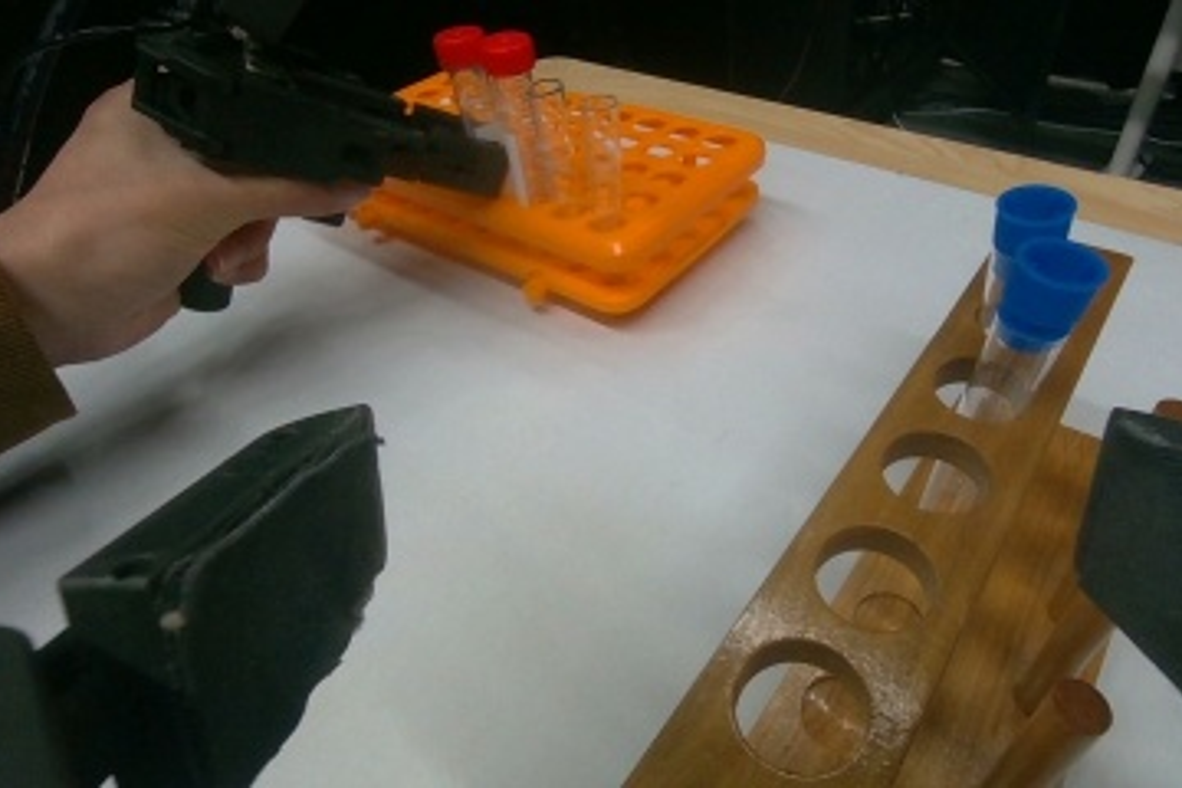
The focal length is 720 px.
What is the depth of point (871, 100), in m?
1.738
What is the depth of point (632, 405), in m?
0.296
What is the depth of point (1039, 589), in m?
0.205
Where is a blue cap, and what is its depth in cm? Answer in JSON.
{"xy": [1058, 270], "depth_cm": 14.0}
